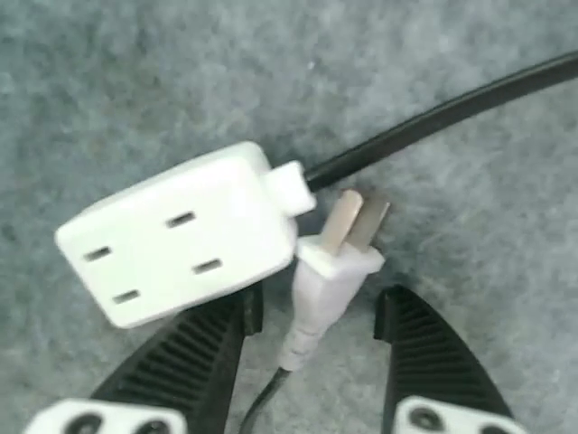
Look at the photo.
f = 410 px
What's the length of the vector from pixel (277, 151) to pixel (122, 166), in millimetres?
38 millimetres
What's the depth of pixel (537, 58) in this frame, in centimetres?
9.1 centimetres
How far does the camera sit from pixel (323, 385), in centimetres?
12.8 centimetres
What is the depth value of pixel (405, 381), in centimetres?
8.5 centimetres
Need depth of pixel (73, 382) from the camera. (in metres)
0.127 metres
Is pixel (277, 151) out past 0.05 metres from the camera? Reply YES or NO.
YES
